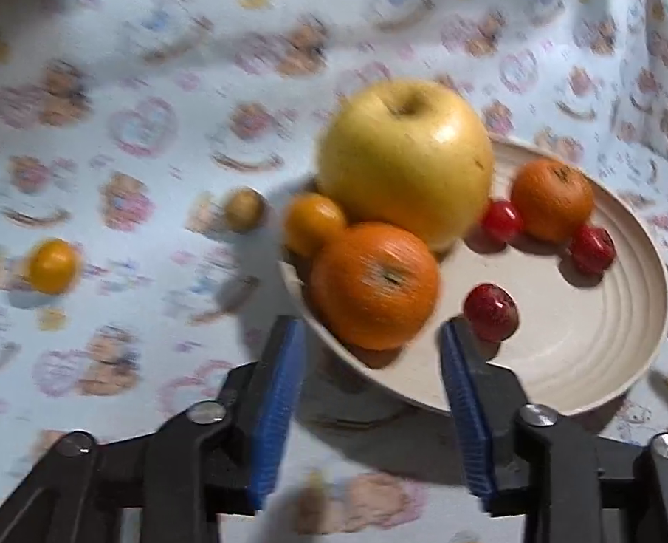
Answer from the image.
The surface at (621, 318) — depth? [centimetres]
The surface at (621, 318) sits about 19.3 cm away.
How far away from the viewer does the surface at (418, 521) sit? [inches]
The depth is 5.6 in.
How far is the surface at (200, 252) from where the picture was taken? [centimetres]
That's 23.5 cm.
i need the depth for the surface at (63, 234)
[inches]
Maybe 8.9 in.
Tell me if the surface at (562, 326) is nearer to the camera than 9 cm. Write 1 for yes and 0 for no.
0
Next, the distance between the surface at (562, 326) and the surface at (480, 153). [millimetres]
Approximately 92 mm.
